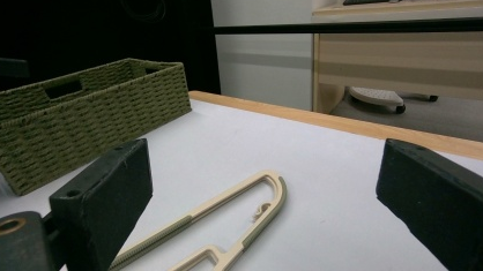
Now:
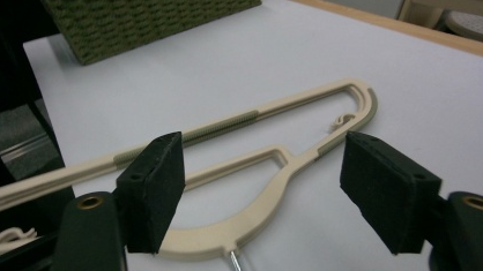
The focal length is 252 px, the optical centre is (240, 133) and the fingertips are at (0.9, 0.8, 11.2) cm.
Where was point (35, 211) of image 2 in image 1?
out of view
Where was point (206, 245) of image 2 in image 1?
out of view
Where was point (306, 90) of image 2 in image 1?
[231, 187]
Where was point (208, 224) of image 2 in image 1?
out of view
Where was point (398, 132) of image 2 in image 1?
[305, 210]
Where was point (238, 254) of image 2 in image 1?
out of view
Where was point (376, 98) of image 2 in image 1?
[285, 185]
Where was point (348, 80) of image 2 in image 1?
[263, 172]
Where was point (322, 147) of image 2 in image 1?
[246, 238]
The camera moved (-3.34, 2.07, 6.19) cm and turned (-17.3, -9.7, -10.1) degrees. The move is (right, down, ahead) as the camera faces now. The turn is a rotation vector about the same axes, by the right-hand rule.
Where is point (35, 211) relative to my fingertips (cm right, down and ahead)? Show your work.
Same point in image 1: out of view, so can't triangulate
Depth by eye ~ 22.0 cm
Right of the camera ~ -18.2 cm
Down from the camera ~ 6.9 cm
From the fingertips = (right, down, depth) - fingertips = (-18.2, 6.9, 22.0) - (0.9, 0.8, 11.2) = (-19.1, 6.1, 10.8) cm
Between the fingers? no
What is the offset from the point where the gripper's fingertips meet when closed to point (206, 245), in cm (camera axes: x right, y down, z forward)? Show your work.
Same point in image 1: out of view, so can't triangulate
Depth by eye ~ 17.7 cm
Right of the camera = (x - centre x) * depth / focal length = (206 - 240) * 17.7 / 252 = -2.4 cm
Down from the camera = (y - centre y) * depth / focal length = (245 - 133) * 17.7 / 252 = 7.9 cm
From the fingertips = (right, down, depth) - fingertips = (-2.4, 7.9, 17.7) - (0.9, 0.8, 11.2) = (-3.3, 7.1, 6.5) cm
Between the fingers? no
